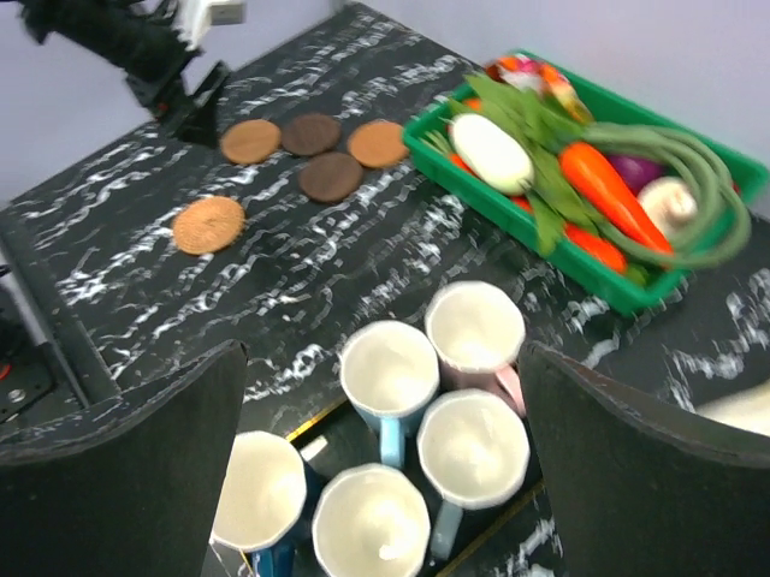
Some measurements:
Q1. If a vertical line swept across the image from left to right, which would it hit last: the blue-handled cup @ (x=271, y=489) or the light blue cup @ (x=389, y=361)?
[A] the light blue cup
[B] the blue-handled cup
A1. A

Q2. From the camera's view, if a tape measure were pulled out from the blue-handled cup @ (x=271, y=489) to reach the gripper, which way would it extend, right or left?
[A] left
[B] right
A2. B

